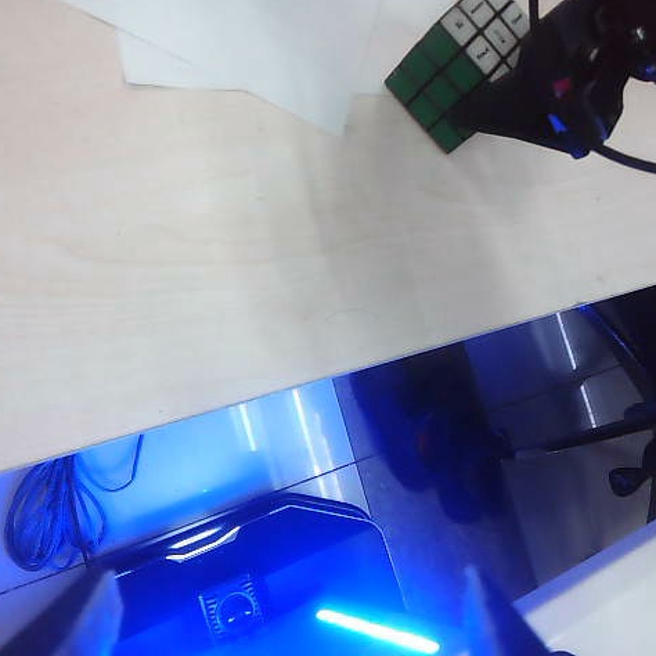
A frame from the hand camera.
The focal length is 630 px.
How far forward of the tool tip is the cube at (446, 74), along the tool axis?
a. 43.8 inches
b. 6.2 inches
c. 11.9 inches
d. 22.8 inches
c
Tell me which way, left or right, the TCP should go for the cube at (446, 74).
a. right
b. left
a
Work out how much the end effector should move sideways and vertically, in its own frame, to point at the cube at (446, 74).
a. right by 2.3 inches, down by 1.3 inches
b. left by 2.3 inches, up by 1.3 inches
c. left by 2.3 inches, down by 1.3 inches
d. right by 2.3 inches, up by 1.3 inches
d
